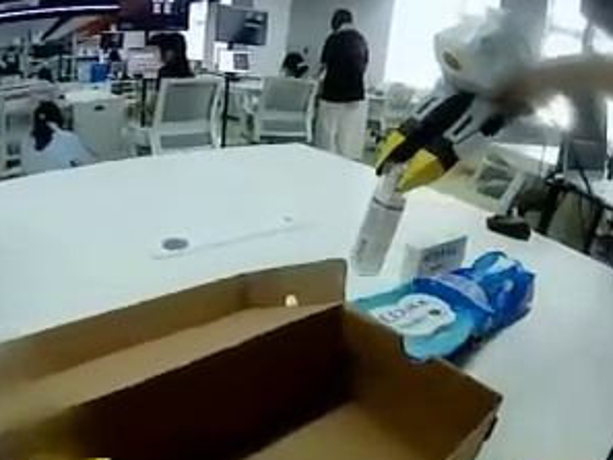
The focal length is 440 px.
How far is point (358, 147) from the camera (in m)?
3.989
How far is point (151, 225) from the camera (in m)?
0.685
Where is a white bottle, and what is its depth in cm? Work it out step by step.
Pixel: (382, 217)
Edges: (361, 273), (401, 167)
Apparent size = sqrt((401 - 361)^2 + (273 - 167)^2) = 113 px
Actual size: about 11.7 cm
Distance = focal length * actual size / apparent size = 440 * 11.7 / 113 = 45.6 cm
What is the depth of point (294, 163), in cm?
114.1
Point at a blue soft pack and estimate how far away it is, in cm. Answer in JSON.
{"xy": [442, 314], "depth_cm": 45.0}
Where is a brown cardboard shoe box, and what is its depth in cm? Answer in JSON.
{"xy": [273, 432], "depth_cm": 33.2}
